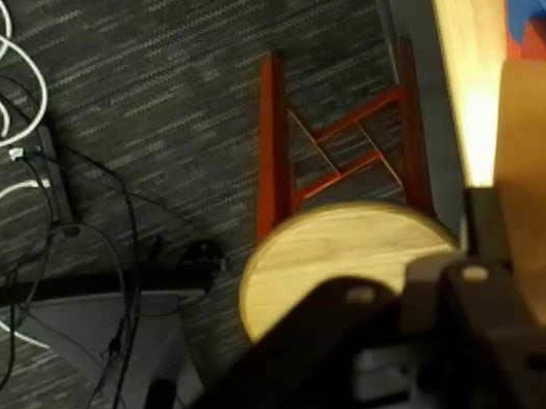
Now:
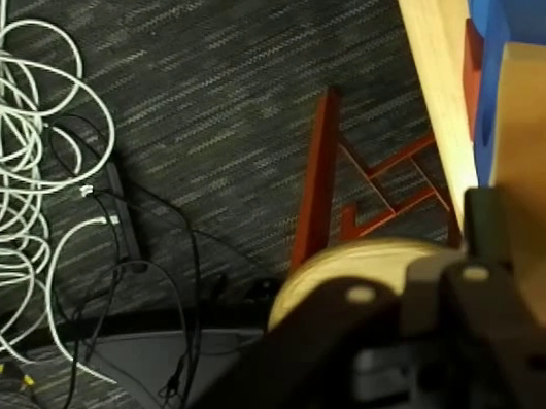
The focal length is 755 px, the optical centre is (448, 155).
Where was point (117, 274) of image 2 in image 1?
[49, 238]
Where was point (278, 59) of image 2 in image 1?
[221, 22]
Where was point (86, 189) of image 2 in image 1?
[15, 152]
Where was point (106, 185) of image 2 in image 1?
[37, 148]
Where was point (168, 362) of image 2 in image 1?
[109, 325]
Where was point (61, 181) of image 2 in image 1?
out of view
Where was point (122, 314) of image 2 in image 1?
[51, 278]
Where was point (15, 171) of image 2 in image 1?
out of view
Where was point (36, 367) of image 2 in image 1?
out of view
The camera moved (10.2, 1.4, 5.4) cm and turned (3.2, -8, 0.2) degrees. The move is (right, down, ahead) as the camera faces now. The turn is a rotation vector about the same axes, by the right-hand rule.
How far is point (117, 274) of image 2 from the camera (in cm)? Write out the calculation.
Match in image 1: (49, 238)
Lens distortion: small
With the camera's turn undone = (49, 238) rotated by (-3.2, 8, -0.2) degrees = (173, 276)
Shift in x = 173 − 117 = 56 px
Pixels from centre = 173 − 448 = -275 px
Depth = (focal length × move right − pixels from centre × move ahead) ÷ shift = (755 × 10.2 − (-275) × 5.4) ÷ 56 = (7701 − (-1485)) ÷ 56 = 9186 ÷ 56 = 164.0 cm
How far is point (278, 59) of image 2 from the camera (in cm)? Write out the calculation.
Match in image 1: (221, 22)
Lens distortion: small
With the camera's turn undone = (221, 22) rotated by (-3.2, 8, -0.2) degrees = (333, 69)
Shift in x = 333 − 278 = 55 px
Pixels from centre = 333 − 448 = -115 px
Depth = (focal length × move right − pixels from centre × move ahead) ÷ shift = (755 × 10.2 − (-115) × 5.4) ÷ 55 = (7701 − (-621)) ÷ 55 = 8322 ÷ 55 = 151.3 cm
